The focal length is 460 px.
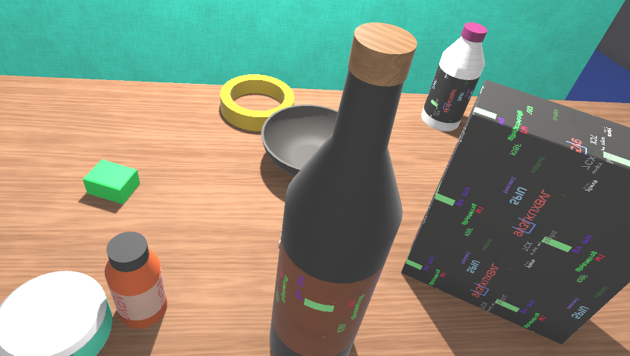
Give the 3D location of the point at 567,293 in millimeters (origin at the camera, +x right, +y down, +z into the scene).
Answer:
(224, 103, 408)

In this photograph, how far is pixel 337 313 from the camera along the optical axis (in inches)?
12.64

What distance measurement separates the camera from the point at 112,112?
24.28 inches

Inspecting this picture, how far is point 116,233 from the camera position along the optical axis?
1.571ft

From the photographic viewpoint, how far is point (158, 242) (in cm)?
47.8

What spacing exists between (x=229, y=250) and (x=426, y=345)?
0.714 ft

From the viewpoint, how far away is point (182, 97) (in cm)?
65.9

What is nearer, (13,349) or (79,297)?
(13,349)

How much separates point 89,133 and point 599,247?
566mm

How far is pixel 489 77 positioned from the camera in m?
1.10

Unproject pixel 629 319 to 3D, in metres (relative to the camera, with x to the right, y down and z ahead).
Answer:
(0.331, 0.149, 0.483)

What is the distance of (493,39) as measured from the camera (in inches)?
40.44

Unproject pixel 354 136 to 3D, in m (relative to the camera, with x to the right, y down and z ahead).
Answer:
(0.021, -0.022, 0.240)

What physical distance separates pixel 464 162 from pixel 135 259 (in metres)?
0.27

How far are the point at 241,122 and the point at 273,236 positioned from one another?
190mm

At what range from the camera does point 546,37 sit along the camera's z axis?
103.8cm

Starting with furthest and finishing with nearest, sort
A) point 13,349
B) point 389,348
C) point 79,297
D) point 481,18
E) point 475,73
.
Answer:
point 481,18, point 475,73, point 389,348, point 79,297, point 13,349

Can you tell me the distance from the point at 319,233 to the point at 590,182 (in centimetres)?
21.1

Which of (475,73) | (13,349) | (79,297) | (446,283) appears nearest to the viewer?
(13,349)

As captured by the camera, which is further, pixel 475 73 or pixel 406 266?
pixel 475 73

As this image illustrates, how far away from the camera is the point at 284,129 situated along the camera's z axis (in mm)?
607

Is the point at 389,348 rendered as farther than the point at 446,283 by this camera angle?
No

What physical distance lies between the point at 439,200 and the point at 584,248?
119mm
